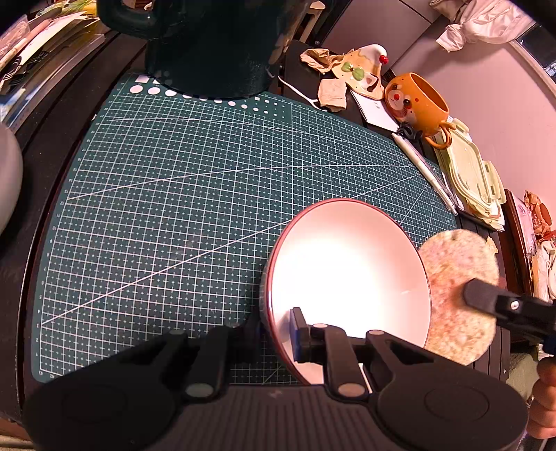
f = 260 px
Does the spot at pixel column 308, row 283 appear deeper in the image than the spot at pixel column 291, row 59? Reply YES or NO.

NO

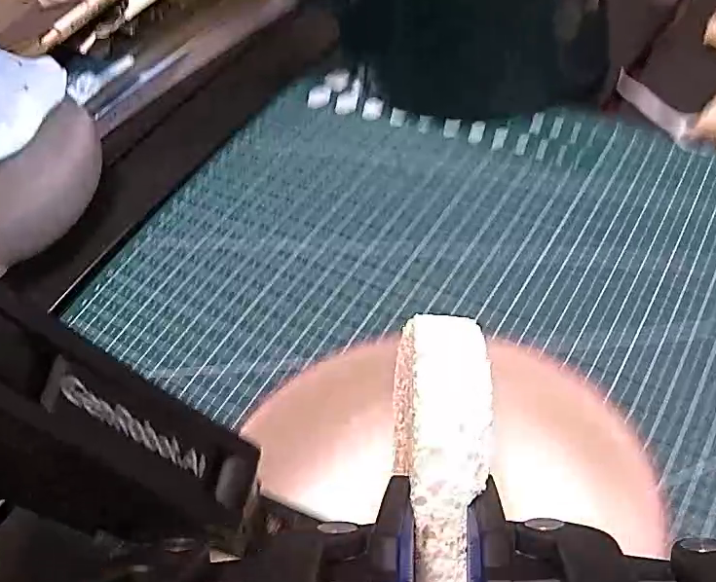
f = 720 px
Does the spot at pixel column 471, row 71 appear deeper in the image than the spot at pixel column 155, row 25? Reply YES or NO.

NO

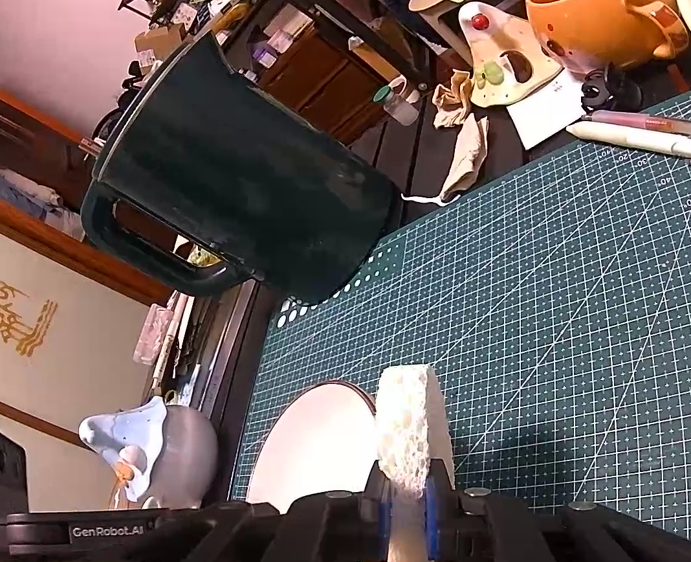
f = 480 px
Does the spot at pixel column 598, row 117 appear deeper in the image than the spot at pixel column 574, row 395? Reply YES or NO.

YES

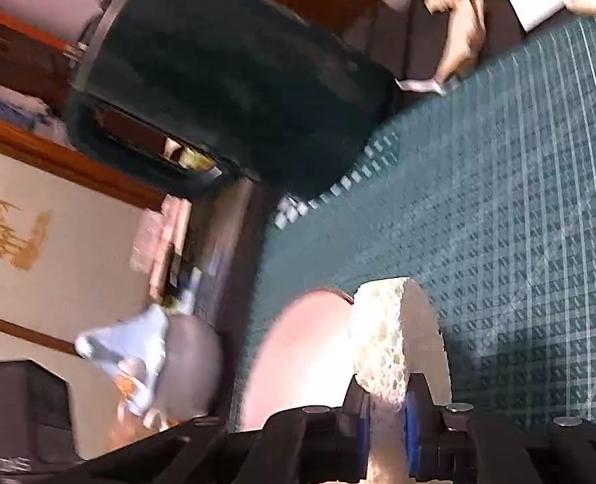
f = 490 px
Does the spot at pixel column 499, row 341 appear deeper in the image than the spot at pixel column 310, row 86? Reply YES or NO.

NO

